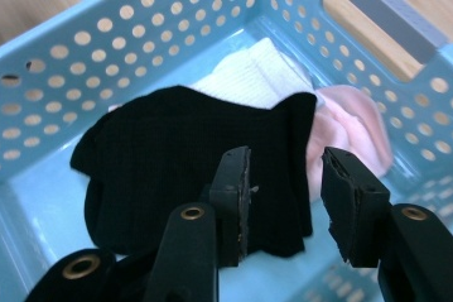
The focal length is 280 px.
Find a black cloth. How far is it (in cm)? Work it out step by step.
Location: (149, 151)
Edges: (74, 168), (304, 172)
Size in the image = √((304 − 74)² + (172 − 168)²) = 230 px
True size ≈ 14.6 cm
Depth = focal length × true size / size in the image = 280 × 14.6 / 230 = 17.8 cm
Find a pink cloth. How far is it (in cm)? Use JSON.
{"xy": [348, 128], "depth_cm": 19.5}
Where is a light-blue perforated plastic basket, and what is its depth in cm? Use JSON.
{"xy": [117, 48], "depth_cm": 18.0}
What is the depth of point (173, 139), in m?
0.172
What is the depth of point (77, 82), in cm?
18.0
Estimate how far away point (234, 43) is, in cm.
23.7
